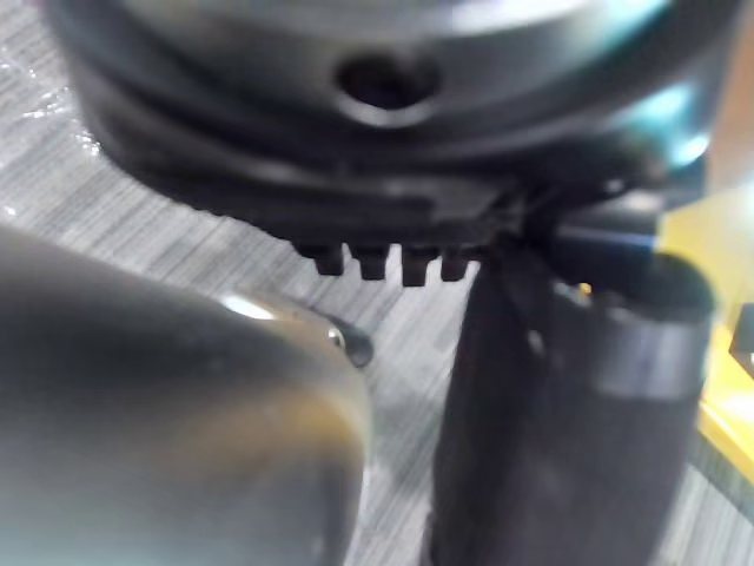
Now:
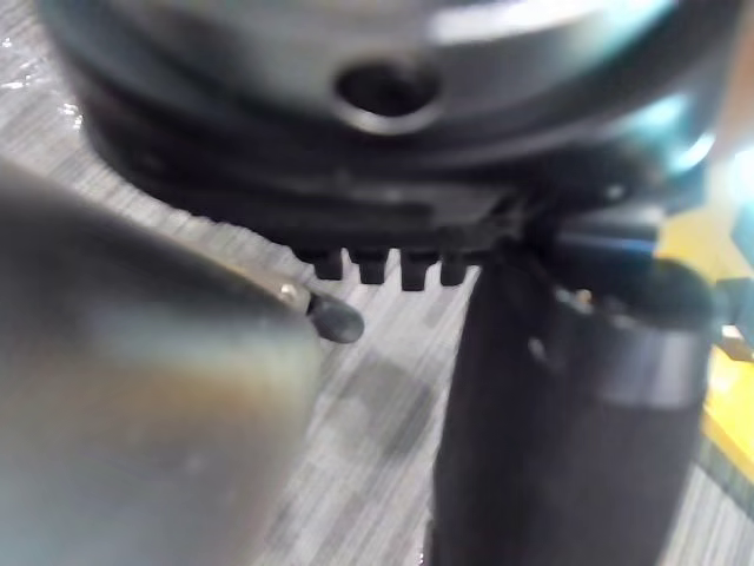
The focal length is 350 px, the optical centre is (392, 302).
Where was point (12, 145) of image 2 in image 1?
[32, 171]
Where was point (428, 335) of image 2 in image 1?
[438, 360]
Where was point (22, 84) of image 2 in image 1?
[44, 113]
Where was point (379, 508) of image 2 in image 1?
[388, 544]
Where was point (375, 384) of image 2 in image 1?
[383, 411]
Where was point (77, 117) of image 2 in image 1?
[94, 144]
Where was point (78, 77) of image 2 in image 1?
moved
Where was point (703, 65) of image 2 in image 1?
on the gripper
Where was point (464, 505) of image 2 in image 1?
on the gripper
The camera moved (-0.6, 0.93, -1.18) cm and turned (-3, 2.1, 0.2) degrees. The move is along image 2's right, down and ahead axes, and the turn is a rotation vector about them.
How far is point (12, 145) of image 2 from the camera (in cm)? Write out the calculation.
Match in image 1: (32, 171)
Lens distortion: too large to triangulate
Depth ≈ 49.8 cm
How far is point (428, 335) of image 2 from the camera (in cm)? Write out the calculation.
Match in image 1: (438, 360)
Lens distortion: small
Without the rotation = (438, 360) rotated by (3, -2.1, -0.2) degrees = (425, 341)
Parallax in y = 341 − 335 = 6 px, too small to triangulate
Depth ≈ 65.3 cm
